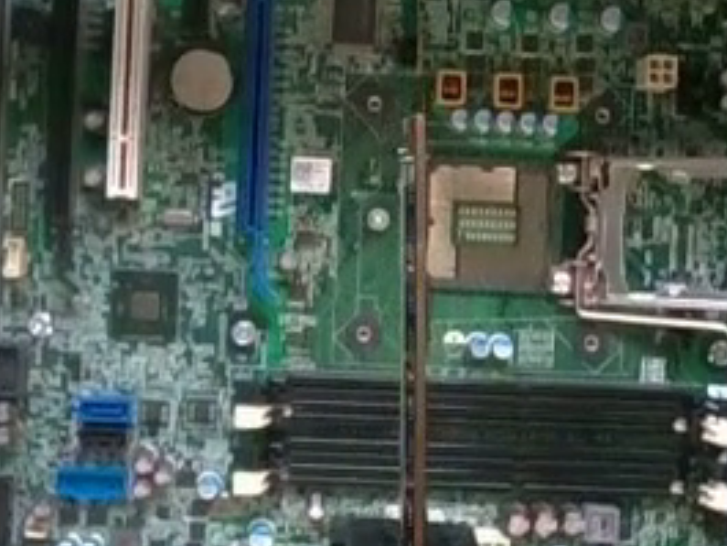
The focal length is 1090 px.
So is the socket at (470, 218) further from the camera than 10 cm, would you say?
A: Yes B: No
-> A
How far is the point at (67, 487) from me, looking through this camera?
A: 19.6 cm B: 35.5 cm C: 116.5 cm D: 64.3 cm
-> B
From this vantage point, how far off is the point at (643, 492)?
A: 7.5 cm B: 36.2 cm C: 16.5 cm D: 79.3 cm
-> B
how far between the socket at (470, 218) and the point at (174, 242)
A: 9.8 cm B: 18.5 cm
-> A
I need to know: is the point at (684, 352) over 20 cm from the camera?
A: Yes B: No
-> A
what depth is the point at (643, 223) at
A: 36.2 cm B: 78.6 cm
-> A
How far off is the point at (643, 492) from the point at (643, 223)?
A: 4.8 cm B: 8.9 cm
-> B
